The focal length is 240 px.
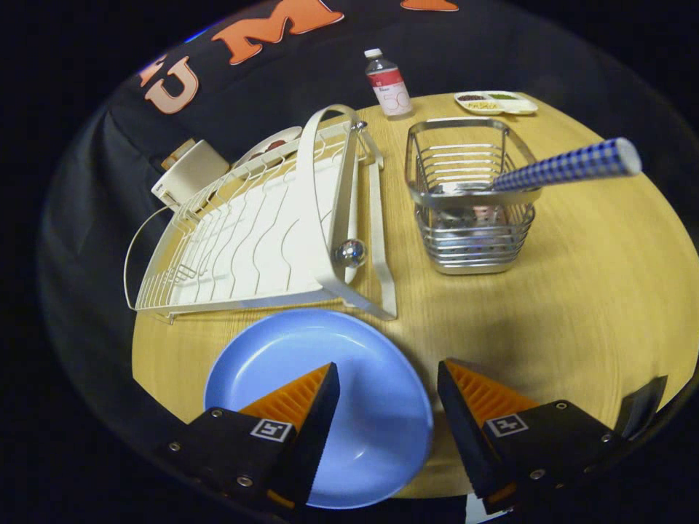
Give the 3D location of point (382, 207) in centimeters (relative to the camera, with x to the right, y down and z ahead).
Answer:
(3.4, -6.7, 24.5)

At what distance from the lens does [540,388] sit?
9.5cm

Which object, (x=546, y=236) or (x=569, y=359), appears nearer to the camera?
(x=569, y=359)

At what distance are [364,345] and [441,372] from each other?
6.0cm

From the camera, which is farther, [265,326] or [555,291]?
[265,326]

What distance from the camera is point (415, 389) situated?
12.1cm

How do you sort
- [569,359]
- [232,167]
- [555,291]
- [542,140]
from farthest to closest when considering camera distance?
[232,167] → [542,140] → [555,291] → [569,359]

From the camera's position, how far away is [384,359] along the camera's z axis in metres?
0.146

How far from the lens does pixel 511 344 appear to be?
0.123 m

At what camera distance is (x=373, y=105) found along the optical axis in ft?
1.627

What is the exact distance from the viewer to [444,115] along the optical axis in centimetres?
31.6

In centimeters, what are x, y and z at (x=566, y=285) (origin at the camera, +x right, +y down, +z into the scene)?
(15.9, 1.8, 12.2)

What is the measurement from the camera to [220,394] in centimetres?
17.3

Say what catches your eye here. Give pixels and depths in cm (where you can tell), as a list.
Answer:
- basket [471, 196]: 8.5 cm
- small plastic bottle [387, 84]
- dish rack [260, 225]: 31.2 cm
- spoon [551, 171]
- plate [347, 393]: 14.6 cm
- long white divided dish [496, 102]

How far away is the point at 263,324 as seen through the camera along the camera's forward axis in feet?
0.620

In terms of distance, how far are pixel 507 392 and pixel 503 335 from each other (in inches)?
2.41

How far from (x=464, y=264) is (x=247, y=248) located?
0.264 m

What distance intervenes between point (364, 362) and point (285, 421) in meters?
0.088
